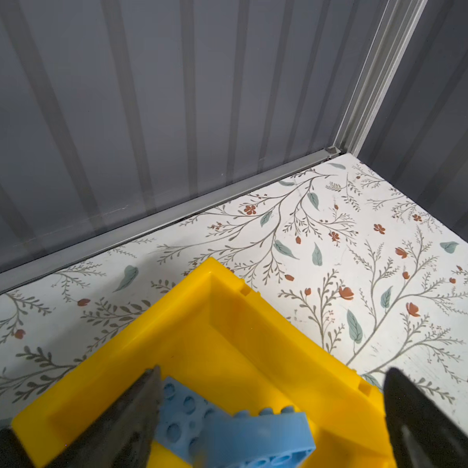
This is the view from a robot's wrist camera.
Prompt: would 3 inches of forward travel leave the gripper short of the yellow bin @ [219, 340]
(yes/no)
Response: yes

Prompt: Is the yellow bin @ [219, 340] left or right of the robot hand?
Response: left

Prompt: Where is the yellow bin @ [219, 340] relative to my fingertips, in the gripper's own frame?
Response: left by 1.7 inches, down by 3.6 inches and forward by 3.9 inches

